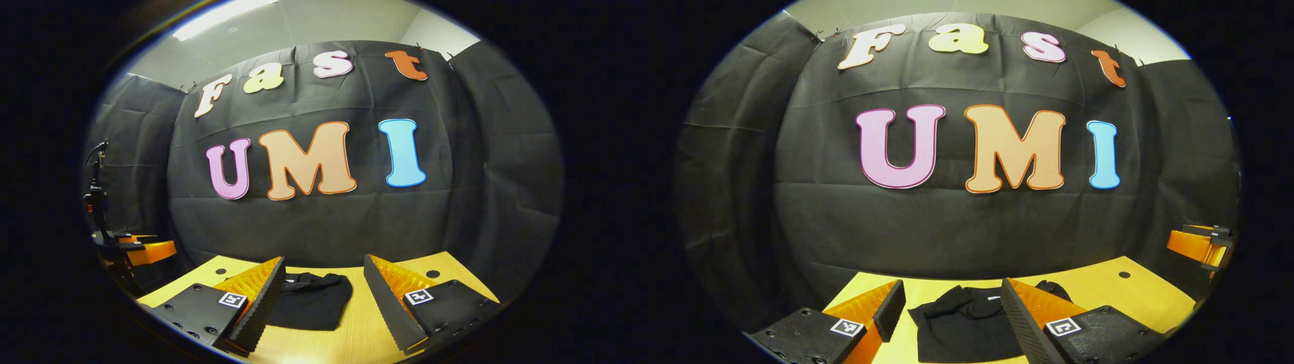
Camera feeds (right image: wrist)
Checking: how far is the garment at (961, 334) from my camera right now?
Roughly 28.1 cm.
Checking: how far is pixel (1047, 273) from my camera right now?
Roughly 62.0 cm.
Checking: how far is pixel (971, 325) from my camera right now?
Roughly 31.9 cm.
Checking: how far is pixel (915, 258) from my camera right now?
Roughly 58.8 cm.
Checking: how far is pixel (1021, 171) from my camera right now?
Roughly 60.8 cm.
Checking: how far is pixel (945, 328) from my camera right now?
Roughly 30.4 cm.
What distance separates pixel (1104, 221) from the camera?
Roughly 63.4 cm.
